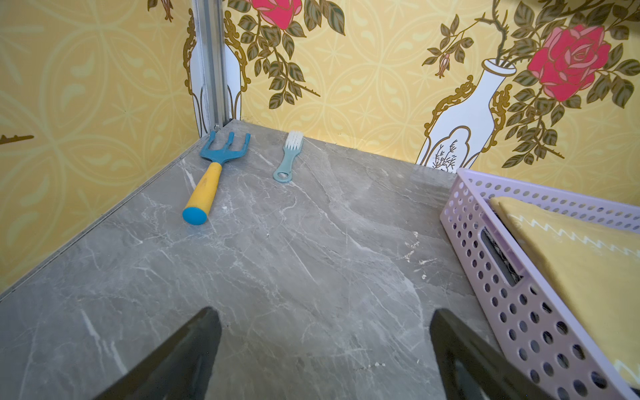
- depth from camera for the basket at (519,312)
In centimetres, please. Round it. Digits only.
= 20
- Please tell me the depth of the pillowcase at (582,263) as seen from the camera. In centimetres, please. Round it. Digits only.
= 24
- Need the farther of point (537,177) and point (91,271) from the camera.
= point (537,177)
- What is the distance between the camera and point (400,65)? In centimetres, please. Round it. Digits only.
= 43
